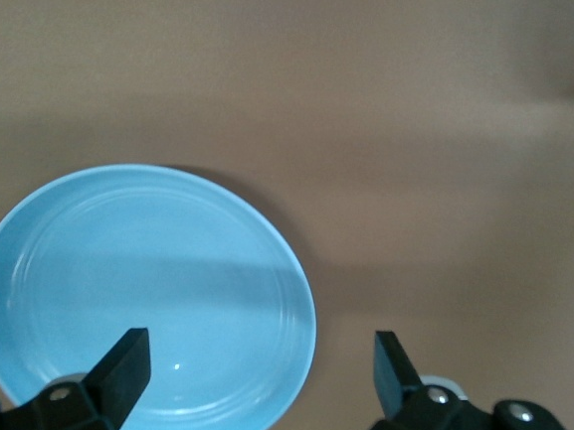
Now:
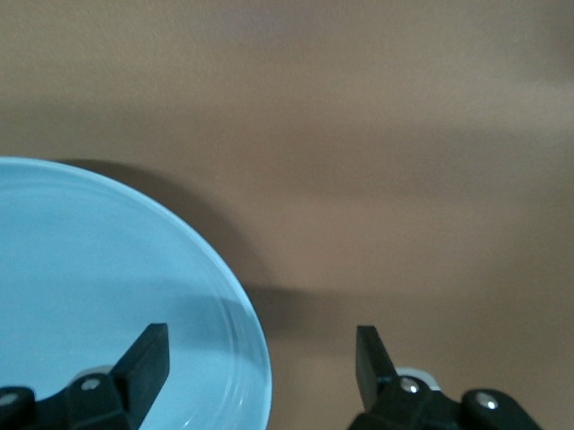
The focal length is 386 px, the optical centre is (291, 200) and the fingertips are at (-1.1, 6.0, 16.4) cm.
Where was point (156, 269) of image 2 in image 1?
[225, 247]
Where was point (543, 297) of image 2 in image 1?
[518, 265]
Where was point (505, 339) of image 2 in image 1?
[490, 297]
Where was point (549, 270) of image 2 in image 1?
[522, 244]
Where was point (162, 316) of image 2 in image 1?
[228, 284]
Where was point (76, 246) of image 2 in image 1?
[162, 233]
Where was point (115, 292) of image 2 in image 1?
[192, 266]
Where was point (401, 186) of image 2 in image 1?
[407, 180]
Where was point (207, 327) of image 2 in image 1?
[263, 292]
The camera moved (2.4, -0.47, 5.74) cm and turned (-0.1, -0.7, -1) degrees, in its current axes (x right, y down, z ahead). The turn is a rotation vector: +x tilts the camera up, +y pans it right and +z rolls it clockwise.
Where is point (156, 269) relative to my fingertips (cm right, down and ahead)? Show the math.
In image 1: (225, 247)
Lens distortion: small
With the camera's turn undone = (225, 247) rotated by (0.1, 0.7, 1) degrees = (229, 245)
Parallax in x = 229 − 156 = 73 px
Pixels from centre = 229 − 291 = -62 px
Depth = (focal length × move right − pixels from centre × move ahead) ÷ parallax = (386 × 2.4 − (-62) × 5.74) ÷ 73 = (926.4 − (-355.88)) ÷ 73 = 1282.28 ÷ 73 = 17.6 cm
Right of the camera = (x − centre x) × depth ÷ focal length = (156 − 291) × 17.6 ÷ 386 = -6.2 cm
Down from the camera = (y − centre y) × depth ÷ focal length = (269 − 200) × 17.6 ÷ 386 = 3.1 cm
Offset = (right, down, depth) − fingertips = (-6.2, 3.1, 17.6) − (-1.1, 6.0, 16.4) = (-5.1, -2.9, 1.2) cm
Is that point where the fingertips would close? no
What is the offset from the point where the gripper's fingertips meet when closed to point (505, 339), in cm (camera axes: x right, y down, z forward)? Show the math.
In image 1: (490, 297)
Lens distortion: small
With the camera's turn undone = (490, 297) rotated by (0.1, 0.7, 1) degrees = (494, 300)
Parallax in y = 300 − 339 = -39 px
Pixels from centre = 300 − 200 = 100 px
Depth = (focal length × move down − pixels from centre × move ahead) ÷ parallax = (386 × (-0.47) − 100 × 5.74) ÷ (-39) = (-181.42 − 574) ÷ (-39) = -755.42 ÷ (-39) = 19.4 cm
Right of the camera ≈ 10.9 cm
Down from the camera ≈ 7.1 cm
Offset = (right, down, depth) − fingertips = (10.9, 7.1, 19.4) − (-1.1, 6.0, 16.4) = (12.0, 1.1, 3.0) cm
Is that point where the fingertips would close? no
